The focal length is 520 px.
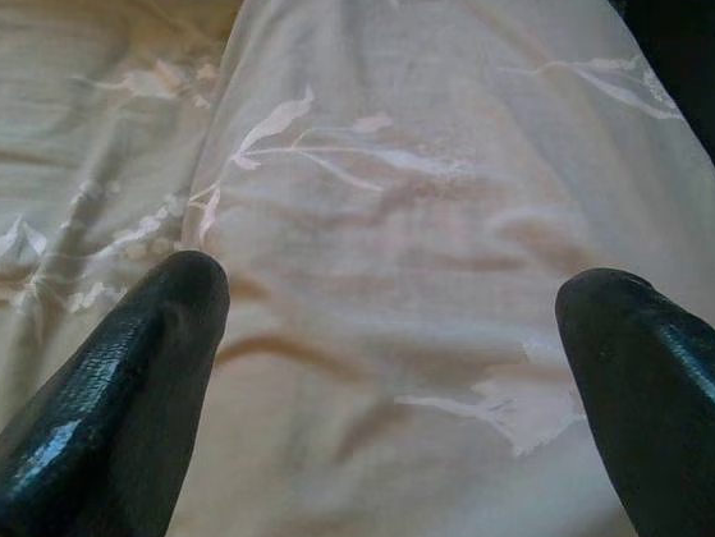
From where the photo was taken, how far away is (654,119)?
0.394 m

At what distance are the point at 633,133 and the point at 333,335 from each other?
0.940 feet

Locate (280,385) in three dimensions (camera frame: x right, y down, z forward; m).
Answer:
(-0.036, 0.055, 0.243)

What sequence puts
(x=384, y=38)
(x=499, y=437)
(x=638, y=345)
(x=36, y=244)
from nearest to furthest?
(x=638, y=345), (x=499, y=437), (x=36, y=244), (x=384, y=38)

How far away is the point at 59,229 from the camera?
365 millimetres

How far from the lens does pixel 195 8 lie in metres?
0.519

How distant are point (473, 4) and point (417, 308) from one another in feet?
1.029

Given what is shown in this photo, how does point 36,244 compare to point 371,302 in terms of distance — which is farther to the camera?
point 36,244

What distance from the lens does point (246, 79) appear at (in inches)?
14.82

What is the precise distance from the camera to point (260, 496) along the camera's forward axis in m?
0.218

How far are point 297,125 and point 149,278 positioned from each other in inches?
10.64

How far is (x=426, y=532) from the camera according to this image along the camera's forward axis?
217 millimetres

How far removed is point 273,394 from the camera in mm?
241

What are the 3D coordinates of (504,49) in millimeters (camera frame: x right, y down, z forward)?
(121, -180, 418)

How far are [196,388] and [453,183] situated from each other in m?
0.271

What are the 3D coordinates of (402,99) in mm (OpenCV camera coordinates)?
(32, -122, 368)

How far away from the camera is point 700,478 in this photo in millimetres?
65

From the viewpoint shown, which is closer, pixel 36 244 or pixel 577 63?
pixel 36 244

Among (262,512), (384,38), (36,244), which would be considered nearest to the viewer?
(262,512)

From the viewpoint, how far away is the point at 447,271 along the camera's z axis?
0.292m

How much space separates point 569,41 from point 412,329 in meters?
0.318

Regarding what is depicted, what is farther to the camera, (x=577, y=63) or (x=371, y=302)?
(x=577, y=63)

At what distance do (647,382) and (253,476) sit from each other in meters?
0.187
